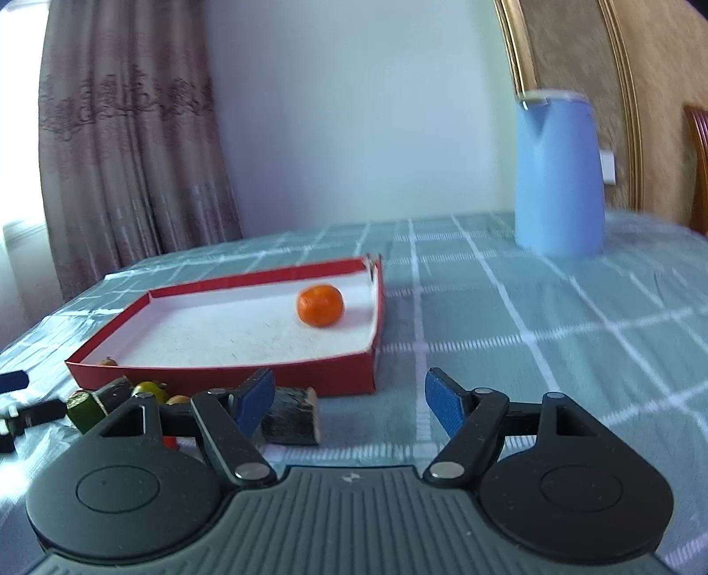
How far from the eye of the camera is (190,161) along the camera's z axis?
121.6 cm

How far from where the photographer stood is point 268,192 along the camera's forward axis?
135.0 cm

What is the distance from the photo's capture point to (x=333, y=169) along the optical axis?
1198 mm

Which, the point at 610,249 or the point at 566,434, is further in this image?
the point at 610,249

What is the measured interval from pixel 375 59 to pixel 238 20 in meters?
0.711

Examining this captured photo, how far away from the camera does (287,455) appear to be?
0.176 m

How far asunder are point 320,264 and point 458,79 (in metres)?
0.920

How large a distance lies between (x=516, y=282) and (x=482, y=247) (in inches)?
5.50

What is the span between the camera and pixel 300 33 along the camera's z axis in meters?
0.988

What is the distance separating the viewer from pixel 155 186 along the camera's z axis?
3.399ft

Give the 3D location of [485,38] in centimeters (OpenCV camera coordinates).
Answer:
(43.9, -83.2, 76.6)

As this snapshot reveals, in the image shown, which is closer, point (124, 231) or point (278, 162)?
point (124, 231)

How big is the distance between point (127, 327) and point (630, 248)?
2.389 ft

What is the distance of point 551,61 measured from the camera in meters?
0.650

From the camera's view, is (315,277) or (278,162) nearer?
(315,277)

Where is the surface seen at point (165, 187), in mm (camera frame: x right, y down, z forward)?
(-694, -404, 1062)

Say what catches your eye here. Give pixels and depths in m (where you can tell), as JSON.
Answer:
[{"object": "light blue kettle", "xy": [558, 175], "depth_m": 0.357}, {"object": "box", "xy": [248, 373]}]

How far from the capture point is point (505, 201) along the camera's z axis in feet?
3.248
